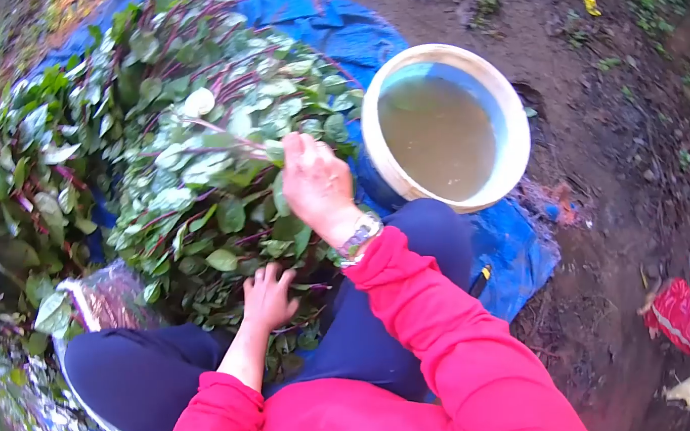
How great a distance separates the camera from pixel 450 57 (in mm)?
504

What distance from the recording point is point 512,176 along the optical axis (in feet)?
1.600

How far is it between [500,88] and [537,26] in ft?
2.589

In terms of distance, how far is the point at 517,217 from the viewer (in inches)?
32.06

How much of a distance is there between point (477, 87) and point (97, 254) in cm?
102.7

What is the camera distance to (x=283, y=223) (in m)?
0.567

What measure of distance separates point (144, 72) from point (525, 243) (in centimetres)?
110.2

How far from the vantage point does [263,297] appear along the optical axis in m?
0.525

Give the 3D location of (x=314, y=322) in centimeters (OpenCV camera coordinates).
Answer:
(-7.0, 24.8, 69.0)

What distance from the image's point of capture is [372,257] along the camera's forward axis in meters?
0.329

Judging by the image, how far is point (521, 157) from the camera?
0.490 meters

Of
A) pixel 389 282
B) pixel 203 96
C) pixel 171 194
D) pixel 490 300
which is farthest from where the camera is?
pixel 490 300

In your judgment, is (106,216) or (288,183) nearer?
(288,183)

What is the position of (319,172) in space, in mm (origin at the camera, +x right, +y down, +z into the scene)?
(-29, -49, 350)

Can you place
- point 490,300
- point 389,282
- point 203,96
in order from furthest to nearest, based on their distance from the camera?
point 490,300
point 203,96
point 389,282

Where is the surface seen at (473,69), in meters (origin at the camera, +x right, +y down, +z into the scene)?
(0.249, -0.277, 0.514)

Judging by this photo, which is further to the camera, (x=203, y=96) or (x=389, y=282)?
(x=203, y=96)

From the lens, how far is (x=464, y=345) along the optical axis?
0.911 ft

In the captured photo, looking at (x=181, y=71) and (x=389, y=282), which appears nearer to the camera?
(x=389, y=282)

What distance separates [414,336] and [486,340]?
84mm

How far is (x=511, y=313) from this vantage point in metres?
0.743

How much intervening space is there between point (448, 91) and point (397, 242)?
0.424m

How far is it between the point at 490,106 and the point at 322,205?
0.447m
